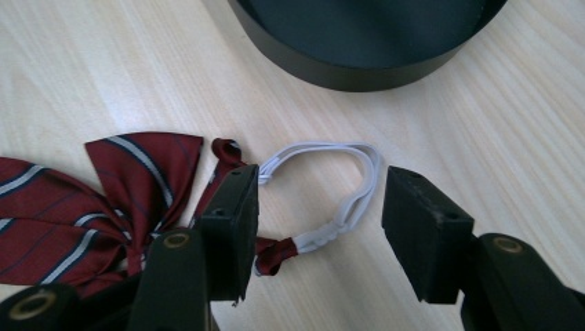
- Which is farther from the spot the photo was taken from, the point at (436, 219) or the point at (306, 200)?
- the point at (306, 200)
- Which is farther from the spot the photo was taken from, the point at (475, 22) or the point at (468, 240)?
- the point at (475, 22)
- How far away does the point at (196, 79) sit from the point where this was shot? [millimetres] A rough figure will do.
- approx. 169 millimeters
